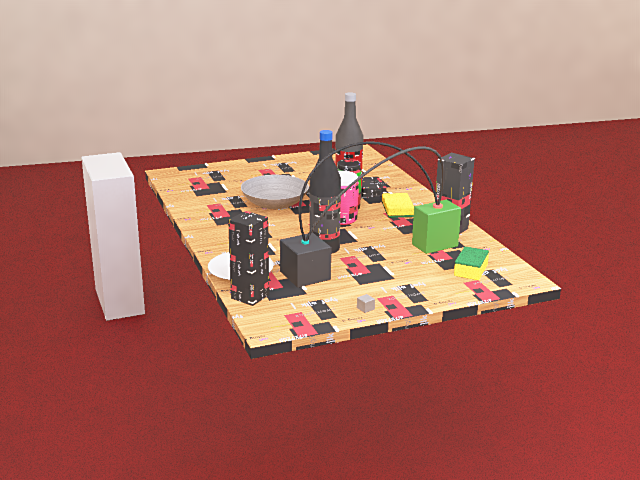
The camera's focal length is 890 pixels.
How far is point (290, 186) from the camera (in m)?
2.53
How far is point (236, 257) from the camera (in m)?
1.92
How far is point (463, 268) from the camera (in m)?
2.07
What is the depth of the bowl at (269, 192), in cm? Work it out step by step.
True size ≈ 16.0 cm
Opposite edges: (243, 192), (300, 192)
Size in the image = 300 - 243 = 57 px
Depth = focal length * true size / size in the image = 890 * 16.0 / 57 = 249.8 cm
